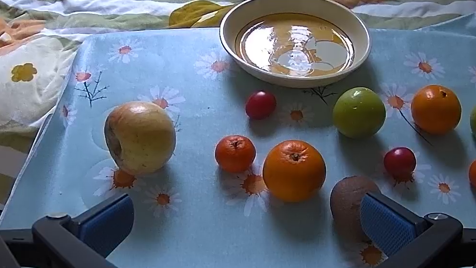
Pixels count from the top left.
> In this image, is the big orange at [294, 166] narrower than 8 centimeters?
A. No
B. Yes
B
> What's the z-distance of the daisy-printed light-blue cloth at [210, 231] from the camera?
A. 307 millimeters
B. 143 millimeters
A
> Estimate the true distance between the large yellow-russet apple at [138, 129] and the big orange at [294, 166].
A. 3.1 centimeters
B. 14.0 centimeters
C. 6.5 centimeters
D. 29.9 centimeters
B
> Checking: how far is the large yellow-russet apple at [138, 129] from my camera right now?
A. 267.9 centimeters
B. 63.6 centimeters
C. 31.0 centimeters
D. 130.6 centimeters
C
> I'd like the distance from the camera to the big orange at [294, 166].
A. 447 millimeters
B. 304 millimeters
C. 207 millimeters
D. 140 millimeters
B
